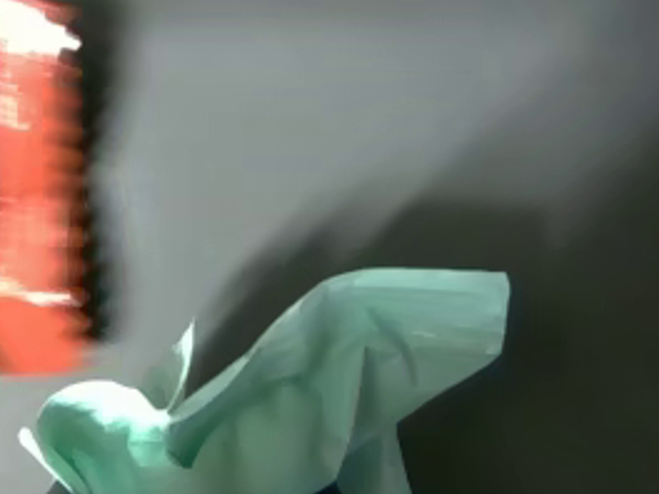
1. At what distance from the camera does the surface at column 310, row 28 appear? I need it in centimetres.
10.6
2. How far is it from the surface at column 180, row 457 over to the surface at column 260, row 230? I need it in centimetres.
4.2
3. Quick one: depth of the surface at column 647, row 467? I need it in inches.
4.9
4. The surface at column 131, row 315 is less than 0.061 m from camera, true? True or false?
False
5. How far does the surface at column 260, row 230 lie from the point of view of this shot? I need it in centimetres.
11.1
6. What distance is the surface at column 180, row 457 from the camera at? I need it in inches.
3.0
